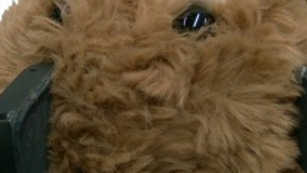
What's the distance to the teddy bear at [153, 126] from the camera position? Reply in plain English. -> Approximately 0.081 m.
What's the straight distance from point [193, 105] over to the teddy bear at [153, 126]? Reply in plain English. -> roughly 0.011 m
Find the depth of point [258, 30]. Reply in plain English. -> 0.086 m.
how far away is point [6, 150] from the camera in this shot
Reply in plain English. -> About 0.065 m.
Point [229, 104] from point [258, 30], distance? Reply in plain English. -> Around 0.022 m, point to point.
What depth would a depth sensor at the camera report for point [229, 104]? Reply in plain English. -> About 0.083 m.
